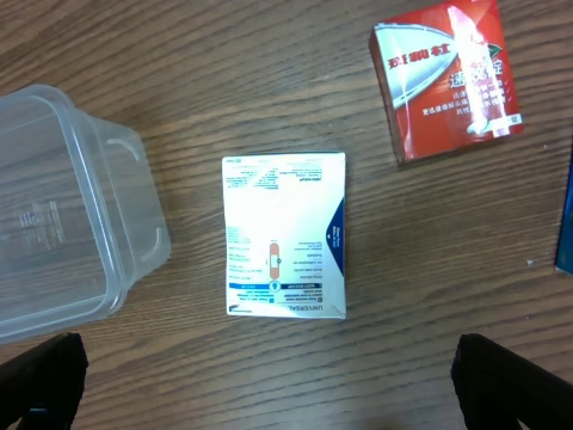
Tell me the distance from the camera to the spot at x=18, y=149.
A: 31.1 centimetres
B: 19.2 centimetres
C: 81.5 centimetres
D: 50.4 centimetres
A
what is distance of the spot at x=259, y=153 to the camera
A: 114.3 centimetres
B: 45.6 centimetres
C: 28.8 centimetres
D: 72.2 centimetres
C
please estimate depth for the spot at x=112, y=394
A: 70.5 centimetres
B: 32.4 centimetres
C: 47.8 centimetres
B
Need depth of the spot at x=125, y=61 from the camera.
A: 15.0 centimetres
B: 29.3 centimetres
B
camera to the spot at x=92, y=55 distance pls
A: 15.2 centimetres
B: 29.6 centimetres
B
